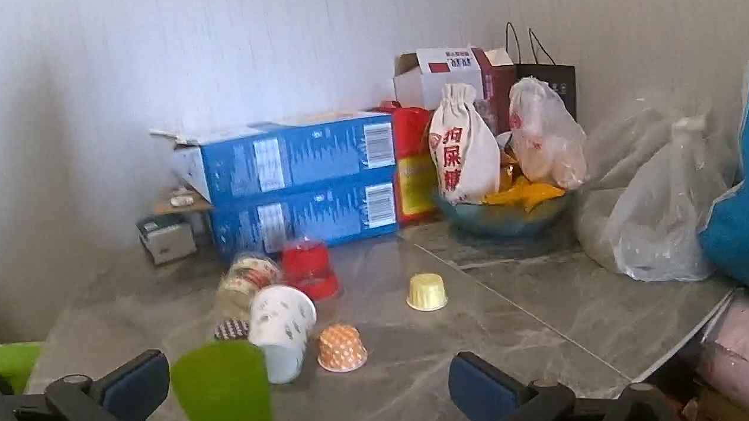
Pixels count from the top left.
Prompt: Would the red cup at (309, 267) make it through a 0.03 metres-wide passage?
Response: no

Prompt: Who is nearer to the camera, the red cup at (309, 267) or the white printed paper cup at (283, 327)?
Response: the white printed paper cup

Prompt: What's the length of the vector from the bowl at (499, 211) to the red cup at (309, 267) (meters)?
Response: ~0.281 metres

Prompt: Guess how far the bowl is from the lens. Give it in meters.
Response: ~0.586 metres

